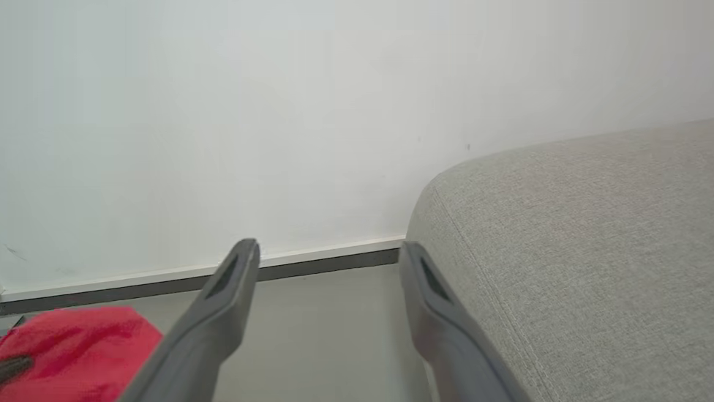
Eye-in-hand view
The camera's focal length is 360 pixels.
**Question:** How far does the point at (571, 215) lie from the point of view of this shot in cm? Leave out the unit.
**Answer:** 31

**Question:** So how far away from us is the wall @ (233, 83) in this picture in cm? Leave out the unit.
**Answer:** 62

**Question:** Can you tell how far the point at (576, 296) is from the camera in cm? Leave out the unit.
**Answer:** 25

**Question:** What's the camera's distance to the seat @ (636, 244) in cm? Leave out the unit.
**Answer:** 26

